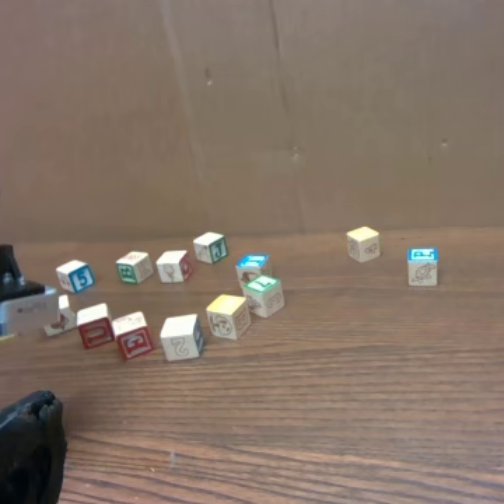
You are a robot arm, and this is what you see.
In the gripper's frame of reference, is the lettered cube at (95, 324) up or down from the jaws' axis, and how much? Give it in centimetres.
18.5 down
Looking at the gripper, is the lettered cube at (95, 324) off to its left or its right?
left
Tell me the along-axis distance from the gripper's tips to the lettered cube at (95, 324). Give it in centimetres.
30.9
